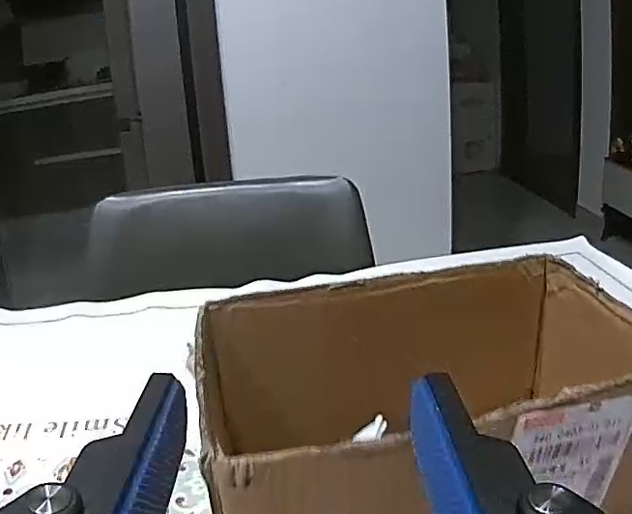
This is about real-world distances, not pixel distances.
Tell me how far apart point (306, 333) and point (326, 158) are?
1.18m

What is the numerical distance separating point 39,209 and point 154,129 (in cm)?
205.8

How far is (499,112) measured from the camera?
11.474 ft

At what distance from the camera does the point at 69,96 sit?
121.50 inches

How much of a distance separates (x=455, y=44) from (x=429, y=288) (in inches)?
139.31

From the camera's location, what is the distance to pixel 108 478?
8.6cm

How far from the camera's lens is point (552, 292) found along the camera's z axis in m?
0.37

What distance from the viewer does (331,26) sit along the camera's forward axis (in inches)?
54.21

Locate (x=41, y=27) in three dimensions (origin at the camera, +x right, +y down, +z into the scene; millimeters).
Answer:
(-1658, -1380, 3129)

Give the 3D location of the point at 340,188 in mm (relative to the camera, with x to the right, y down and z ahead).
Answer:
(31, -86, 748)

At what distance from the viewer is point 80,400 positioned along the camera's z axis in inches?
19.96

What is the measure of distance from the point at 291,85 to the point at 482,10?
254.3cm

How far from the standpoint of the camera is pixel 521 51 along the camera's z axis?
125.23 inches

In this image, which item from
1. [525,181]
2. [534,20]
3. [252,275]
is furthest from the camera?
[525,181]

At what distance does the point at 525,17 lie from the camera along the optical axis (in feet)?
9.96

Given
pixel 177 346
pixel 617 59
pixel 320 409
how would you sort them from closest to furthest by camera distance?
pixel 320 409 → pixel 177 346 → pixel 617 59

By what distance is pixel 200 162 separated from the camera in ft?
4.95

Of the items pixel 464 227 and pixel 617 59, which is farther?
pixel 464 227

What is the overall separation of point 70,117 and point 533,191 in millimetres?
2708

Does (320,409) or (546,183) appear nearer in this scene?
(320,409)

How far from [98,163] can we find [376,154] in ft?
7.29

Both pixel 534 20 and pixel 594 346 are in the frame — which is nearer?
pixel 594 346

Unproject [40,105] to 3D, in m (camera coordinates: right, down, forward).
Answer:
(-1.584, -0.862, 3.082)
